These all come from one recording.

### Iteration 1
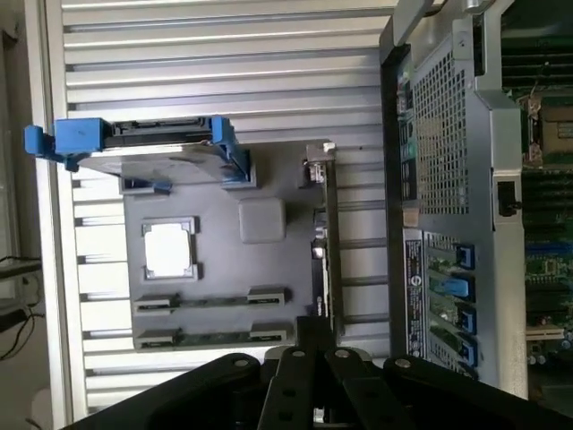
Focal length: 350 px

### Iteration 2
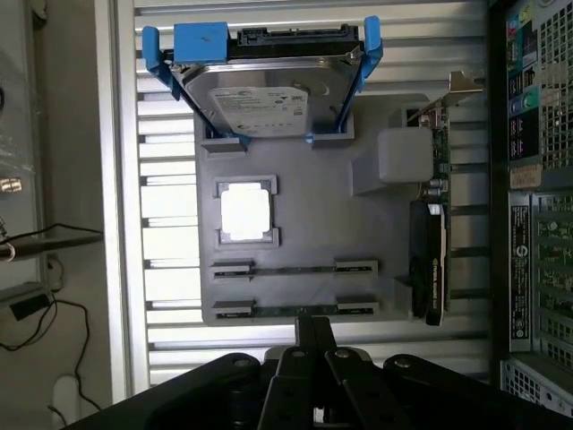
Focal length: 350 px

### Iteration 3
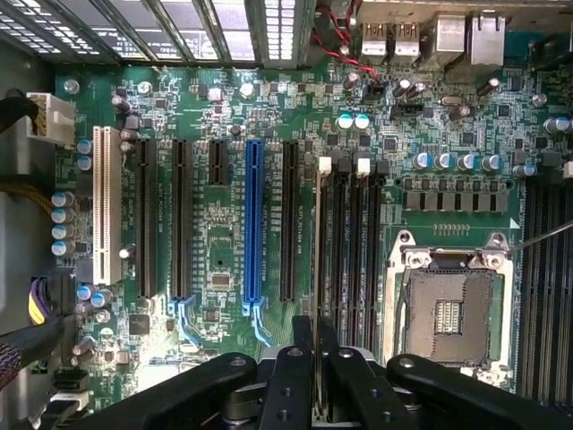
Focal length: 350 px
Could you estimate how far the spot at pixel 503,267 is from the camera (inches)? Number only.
8.1

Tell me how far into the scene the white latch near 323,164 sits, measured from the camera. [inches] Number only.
7.3

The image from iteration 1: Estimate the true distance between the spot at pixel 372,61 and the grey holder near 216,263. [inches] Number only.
10.3

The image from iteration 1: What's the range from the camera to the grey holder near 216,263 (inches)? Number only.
14.1

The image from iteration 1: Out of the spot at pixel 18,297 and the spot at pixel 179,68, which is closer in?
spot at pixel 179,68

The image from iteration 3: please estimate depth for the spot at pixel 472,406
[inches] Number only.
3.2

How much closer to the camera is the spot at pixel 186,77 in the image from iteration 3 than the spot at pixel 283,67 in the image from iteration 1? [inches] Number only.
6.4

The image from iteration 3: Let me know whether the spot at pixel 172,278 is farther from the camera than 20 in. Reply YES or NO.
NO

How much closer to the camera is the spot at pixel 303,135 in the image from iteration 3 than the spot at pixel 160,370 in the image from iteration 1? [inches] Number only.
6.5

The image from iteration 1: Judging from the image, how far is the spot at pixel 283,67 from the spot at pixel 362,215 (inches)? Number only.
6.8

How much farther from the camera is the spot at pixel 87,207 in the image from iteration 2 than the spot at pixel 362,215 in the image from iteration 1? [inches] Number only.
31.0

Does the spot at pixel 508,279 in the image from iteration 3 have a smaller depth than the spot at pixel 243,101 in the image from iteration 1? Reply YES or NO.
YES

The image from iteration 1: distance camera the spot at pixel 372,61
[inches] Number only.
14.2

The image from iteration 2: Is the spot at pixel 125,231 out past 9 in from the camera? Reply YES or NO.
YES

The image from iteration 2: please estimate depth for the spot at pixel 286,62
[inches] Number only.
7.1

